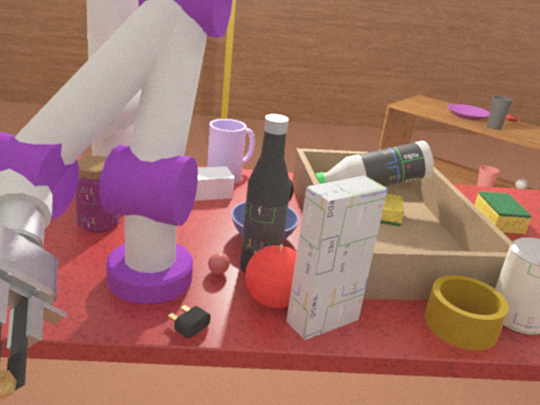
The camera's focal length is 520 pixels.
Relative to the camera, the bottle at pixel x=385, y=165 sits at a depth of 37 in.
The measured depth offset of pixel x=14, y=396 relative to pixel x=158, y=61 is 33 in.
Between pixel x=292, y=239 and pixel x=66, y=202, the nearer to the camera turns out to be pixel x=66, y=202.
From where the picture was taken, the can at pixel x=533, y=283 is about 26 in away.
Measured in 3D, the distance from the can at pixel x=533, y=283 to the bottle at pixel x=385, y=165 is 13 in.
